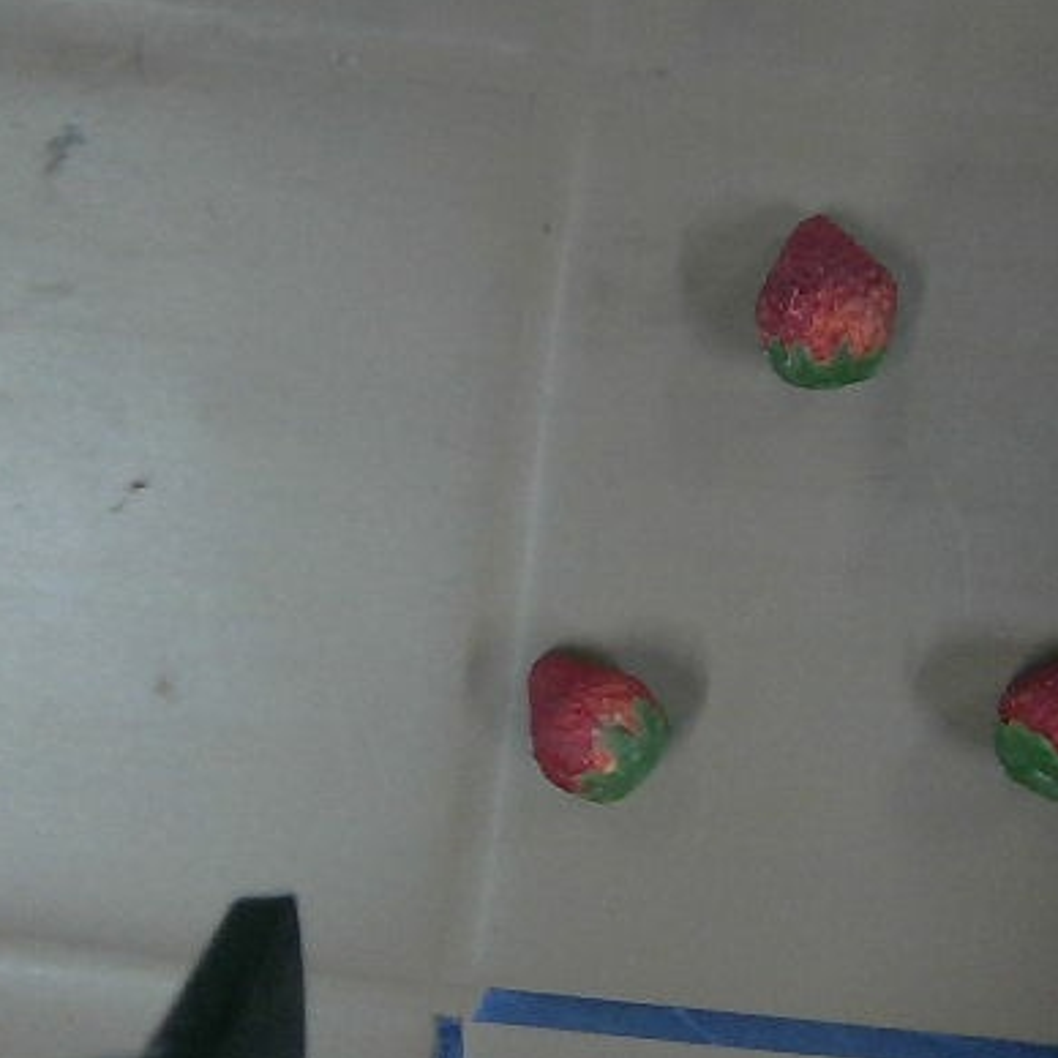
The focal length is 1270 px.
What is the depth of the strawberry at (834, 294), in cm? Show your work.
Actual span ~ 3.4 cm
Opposite edges: (791, 382), (859, 246)
Span in pixels = sqrt((859 - 791)**2 + (382 - 246)**2) = 152 px
Distance = focal length * actual span / span in pixels = 1270 * 3.4 / 152 = 28.4 cm
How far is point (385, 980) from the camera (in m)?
0.334
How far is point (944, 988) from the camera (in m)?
0.336
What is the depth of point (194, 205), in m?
0.300
